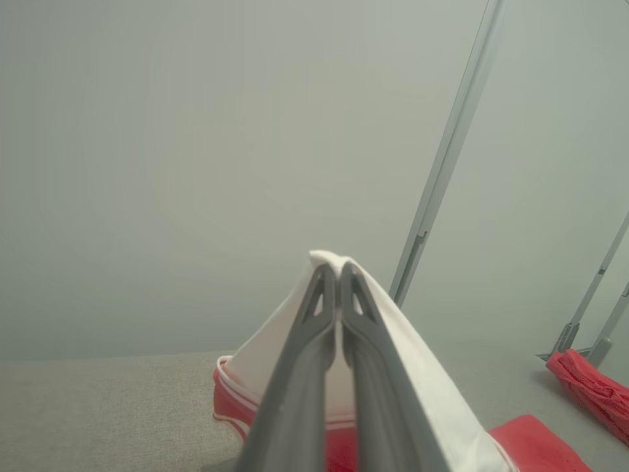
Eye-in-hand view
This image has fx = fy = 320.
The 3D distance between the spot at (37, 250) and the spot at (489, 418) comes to 67.3 cm.
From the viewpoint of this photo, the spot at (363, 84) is 60.3 cm away.
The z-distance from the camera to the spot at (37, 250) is 50.5 cm.
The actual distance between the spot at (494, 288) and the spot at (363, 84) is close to 73.7 cm.
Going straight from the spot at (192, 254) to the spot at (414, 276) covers 53.8 cm.
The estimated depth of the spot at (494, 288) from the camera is 95.3 cm.
